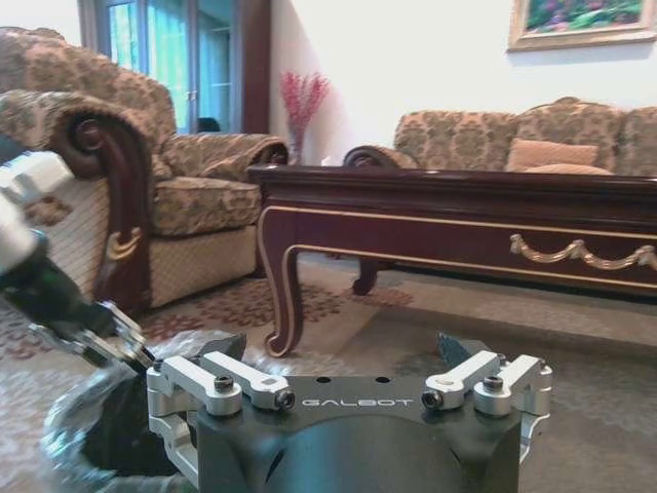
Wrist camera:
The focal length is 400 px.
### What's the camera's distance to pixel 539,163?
Looking through the camera, pixel 539,163 is about 2.27 metres away.

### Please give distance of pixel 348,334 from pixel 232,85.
Taking depth into account, pixel 348,334 and pixel 232,85 are 2.45 metres apart.

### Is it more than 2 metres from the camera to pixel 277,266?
no

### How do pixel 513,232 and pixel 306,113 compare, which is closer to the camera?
Between pixel 513,232 and pixel 306,113, the one more in the foreground is pixel 513,232.

